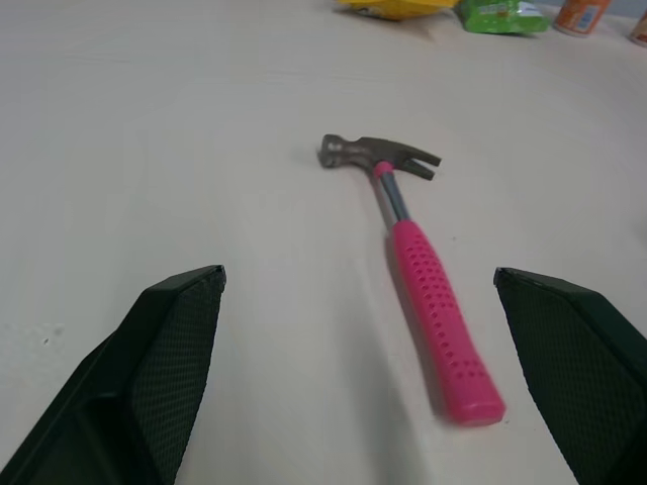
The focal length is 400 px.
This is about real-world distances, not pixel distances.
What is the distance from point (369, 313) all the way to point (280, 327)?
3.5 cm

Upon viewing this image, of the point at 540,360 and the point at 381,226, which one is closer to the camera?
the point at 540,360

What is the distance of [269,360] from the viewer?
0.443ft

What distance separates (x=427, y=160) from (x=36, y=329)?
7.68 inches

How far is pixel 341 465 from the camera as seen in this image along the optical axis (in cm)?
11.8

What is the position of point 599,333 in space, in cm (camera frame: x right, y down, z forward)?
(4.6, 1.6, 6.6)

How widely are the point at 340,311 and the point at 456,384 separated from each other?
0.05 meters

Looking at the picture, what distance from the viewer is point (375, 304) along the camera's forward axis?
0.16 metres

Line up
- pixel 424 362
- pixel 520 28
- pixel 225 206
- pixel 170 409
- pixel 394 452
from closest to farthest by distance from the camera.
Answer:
pixel 170 409
pixel 394 452
pixel 424 362
pixel 225 206
pixel 520 28

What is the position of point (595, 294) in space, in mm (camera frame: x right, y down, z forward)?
(51, 10, 75)

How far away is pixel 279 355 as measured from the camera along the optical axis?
0.449 feet

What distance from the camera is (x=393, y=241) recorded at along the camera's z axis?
0.593ft

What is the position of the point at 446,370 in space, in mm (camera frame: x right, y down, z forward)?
(42, 45, 139)

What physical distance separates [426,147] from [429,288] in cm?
12.1

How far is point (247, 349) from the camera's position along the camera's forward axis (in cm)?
13.7

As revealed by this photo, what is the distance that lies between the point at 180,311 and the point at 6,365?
0.283 ft

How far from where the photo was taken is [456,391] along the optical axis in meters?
0.13

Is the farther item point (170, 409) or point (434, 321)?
point (434, 321)

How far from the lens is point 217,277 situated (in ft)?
0.31

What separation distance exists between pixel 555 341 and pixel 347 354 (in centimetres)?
7.6

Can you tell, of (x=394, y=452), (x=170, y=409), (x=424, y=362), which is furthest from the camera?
(x=424, y=362)

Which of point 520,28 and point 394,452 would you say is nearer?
point 394,452

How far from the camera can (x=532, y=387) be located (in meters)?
0.09
